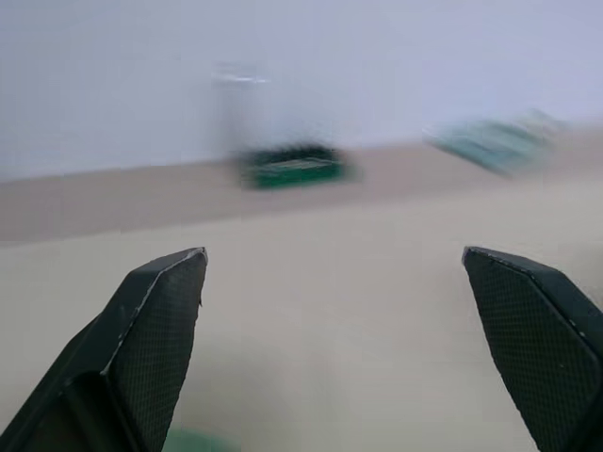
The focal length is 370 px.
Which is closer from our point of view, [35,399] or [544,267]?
[35,399]

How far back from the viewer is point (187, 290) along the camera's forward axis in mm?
86

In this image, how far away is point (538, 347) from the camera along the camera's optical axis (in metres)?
0.071

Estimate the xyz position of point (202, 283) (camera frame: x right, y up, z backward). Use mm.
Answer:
(-26, -15, -100)

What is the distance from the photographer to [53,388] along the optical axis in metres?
0.055

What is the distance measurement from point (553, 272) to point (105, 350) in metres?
0.083

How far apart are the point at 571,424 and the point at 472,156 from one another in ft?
1.993

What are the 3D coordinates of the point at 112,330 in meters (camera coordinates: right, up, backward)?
(-0.031, -0.017, -0.061)

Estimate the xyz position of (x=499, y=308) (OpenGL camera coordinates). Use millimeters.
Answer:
(45, -18, -85)

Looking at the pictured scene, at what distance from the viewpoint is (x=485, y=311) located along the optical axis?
3.63 inches

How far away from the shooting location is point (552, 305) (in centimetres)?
6.7

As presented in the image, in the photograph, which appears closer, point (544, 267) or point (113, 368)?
point (113, 368)

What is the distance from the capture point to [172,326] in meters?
0.076

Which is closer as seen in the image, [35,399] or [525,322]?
[35,399]

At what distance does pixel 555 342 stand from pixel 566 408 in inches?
0.42

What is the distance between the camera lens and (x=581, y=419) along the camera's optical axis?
6.0cm

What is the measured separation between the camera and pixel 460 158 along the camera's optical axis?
24.03 inches

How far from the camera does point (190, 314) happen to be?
3.47 inches

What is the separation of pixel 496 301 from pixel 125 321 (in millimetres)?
78
